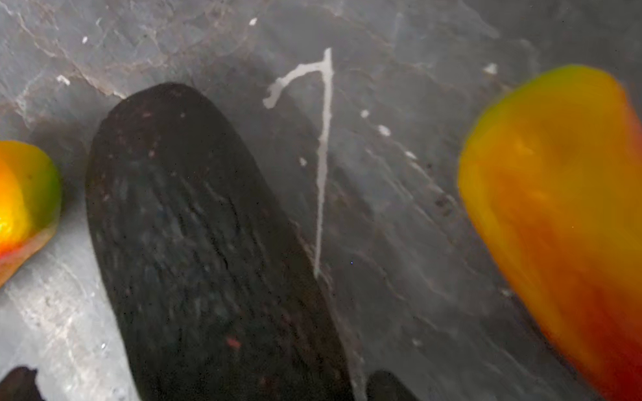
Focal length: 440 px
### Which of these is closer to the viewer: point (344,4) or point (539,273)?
point (539,273)

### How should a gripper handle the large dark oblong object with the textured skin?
It should grasp the object across its narrower width with gentle, even pressure to avoid bruising it.

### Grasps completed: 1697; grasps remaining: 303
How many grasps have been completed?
A total of 1697 grasps have been completed.

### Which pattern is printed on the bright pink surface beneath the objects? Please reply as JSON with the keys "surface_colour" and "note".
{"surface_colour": "grey", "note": "The surface is not bright pink; it is grey with a veined, marble-like appearance."}

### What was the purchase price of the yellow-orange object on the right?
The photo cannot show its price.

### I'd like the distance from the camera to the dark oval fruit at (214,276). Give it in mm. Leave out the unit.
84

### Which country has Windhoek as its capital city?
Namibia

